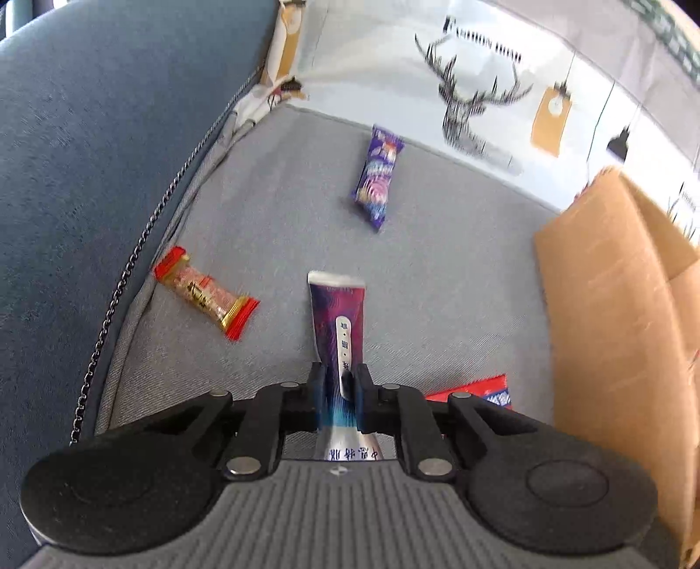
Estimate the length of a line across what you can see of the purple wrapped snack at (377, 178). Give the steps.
Real size ≈ 2.6 cm
Opposite edges: (360, 174), (390, 182)
Apparent size = √((390 − 360)² + (182 − 174)²) = 31 px
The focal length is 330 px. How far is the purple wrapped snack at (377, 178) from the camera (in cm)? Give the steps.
Depth = focal length × real size ÷ apparent size = 330 × 2.6 ÷ 31 = 27.7 cm
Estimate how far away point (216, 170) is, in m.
0.252
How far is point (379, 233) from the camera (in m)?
0.260
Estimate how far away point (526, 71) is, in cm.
33.9
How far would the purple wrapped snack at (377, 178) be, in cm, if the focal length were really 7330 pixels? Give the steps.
Depth = focal length × real size ÷ apparent size = 7330 × 2.6 ÷ 31 = 614.8 cm
